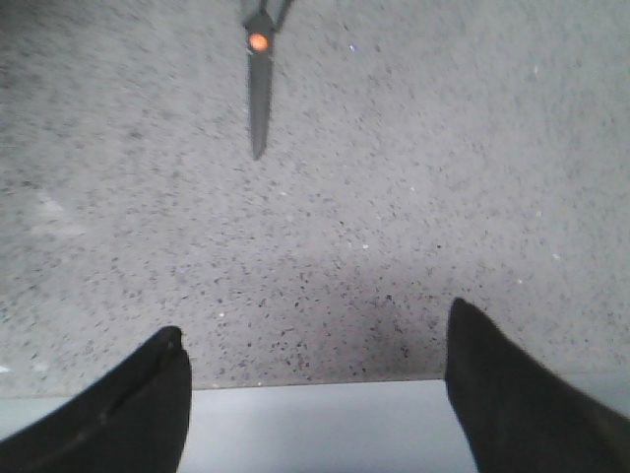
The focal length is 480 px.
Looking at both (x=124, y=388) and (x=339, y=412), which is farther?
(x=339, y=412)

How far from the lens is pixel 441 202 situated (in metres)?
0.298

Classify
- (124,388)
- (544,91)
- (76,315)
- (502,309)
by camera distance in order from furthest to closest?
(544,91) → (502,309) → (76,315) → (124,388)

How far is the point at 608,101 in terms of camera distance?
339 millimetres

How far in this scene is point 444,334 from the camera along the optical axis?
272 millimetres

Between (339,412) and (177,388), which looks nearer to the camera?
(177,388)

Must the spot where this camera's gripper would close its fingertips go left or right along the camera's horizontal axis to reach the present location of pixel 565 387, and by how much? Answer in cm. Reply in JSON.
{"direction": "right", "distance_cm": 3.9}

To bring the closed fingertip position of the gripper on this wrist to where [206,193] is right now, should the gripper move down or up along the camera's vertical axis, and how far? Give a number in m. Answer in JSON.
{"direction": "up", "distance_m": 0.050}

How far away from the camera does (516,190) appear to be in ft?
1.007

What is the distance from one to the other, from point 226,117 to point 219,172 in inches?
1.48

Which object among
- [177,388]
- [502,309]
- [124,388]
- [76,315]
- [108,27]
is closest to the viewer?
[124,388]

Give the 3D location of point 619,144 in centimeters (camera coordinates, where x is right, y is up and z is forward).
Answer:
(20.6, 5.4, 32.8)

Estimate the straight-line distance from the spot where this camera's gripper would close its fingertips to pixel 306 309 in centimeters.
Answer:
15.1

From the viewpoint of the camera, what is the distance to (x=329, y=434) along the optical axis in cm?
24.7

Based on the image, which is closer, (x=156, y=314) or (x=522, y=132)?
(x=156, y=314)

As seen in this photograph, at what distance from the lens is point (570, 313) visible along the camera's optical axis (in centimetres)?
28.4

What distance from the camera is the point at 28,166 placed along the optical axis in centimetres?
27.3

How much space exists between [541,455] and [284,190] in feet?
0.742

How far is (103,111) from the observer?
0.289m

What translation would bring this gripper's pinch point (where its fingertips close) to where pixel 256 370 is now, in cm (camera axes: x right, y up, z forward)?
(-3.2, -4.4, 13.7)

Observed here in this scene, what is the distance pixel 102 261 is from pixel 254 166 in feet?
0.326

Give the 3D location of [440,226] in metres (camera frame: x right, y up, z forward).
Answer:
(0.077, -0.001, 0.292)

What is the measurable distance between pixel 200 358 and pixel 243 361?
0.022 metres

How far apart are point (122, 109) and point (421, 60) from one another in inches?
7.75

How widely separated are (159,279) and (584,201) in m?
0.263

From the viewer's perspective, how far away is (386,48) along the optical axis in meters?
0.331

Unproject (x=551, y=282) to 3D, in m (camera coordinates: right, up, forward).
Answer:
(0.142, -0.034, 0.289)
